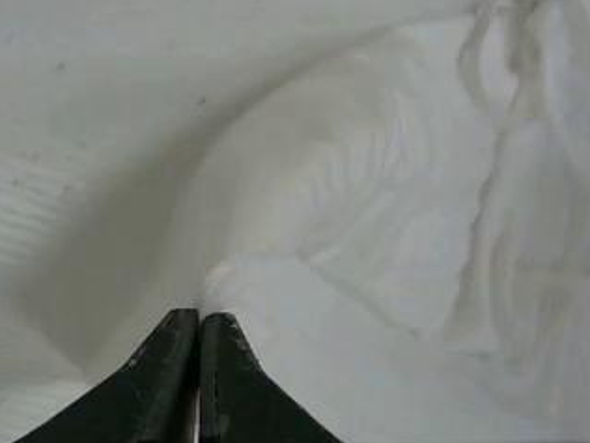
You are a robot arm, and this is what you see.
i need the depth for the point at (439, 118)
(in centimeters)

Close to 34.2 centimeters.

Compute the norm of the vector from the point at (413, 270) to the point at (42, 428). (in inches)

About 9.8 inches apart.

